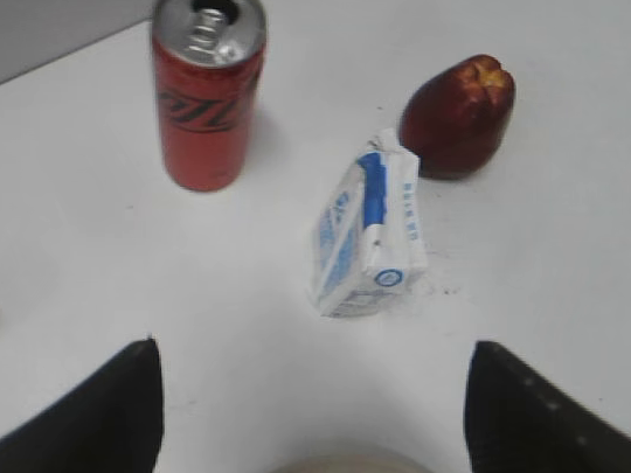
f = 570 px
Camera distance of the dark red fruit at (456, 116) (metres)? Leave out the unit.
Answer:
0.377
What's the as-the-crow-flies distance from the tall red soda can at (206, 84) to the dark red fruit at (456, 116) (metres)? Leave out the unit.
Answer:
0.175
Depth-wise, the point at (582, 190) or the tall red soda can at (206, 84): which comes first?
Answer:
tall red soda can at (206, 84)
Tell me how far into the scene the point at (125, 466) sits, measured from the camera. I need it in metres. Leave out the unit.
Answer:
0.099
Which has the larger depth value, the point at (521, 183) or the point at (194, 277)?
Answer:
point at (521, 183)
Please compute the straight-line distance between the point at (40, 318) and the point at (582, 190). I need it in metres. Leave out the unit.
Answer:
0.401
In this picture, how far from the camera is the point at (40, 318) (metres)? Leave out the unit.
Answer:
0.337
Length of the straight line joining the point at (125, 466) and the point at (586, 265) (metres)? Leave out the unit.
Answer:
0.411
